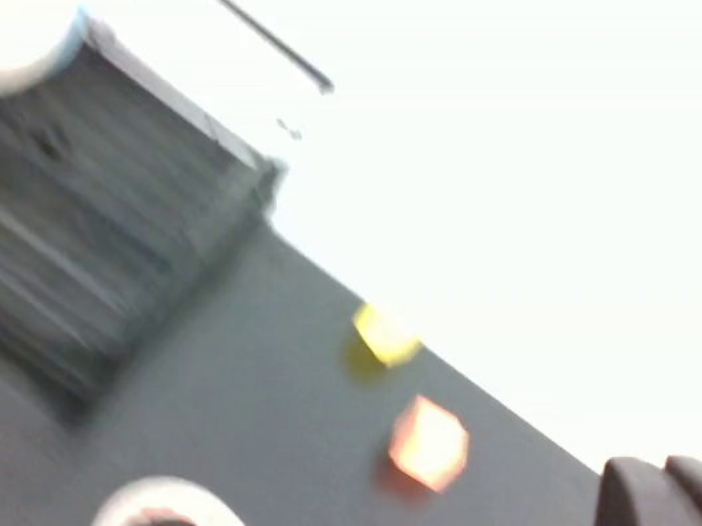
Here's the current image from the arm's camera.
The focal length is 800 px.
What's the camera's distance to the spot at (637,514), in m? 0.10 metres
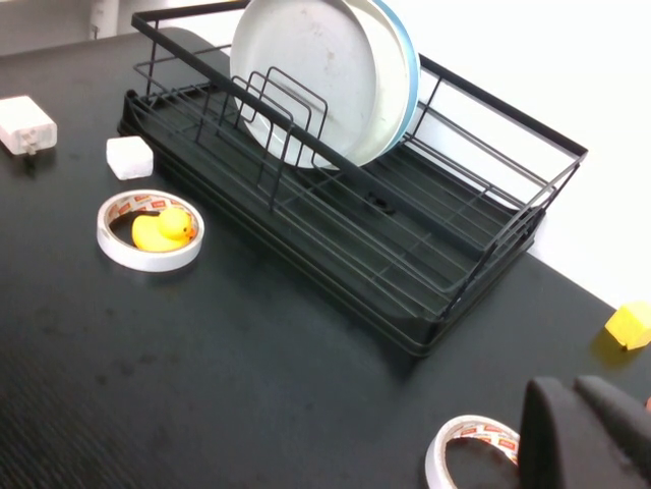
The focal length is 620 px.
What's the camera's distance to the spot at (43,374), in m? 0.43 metres
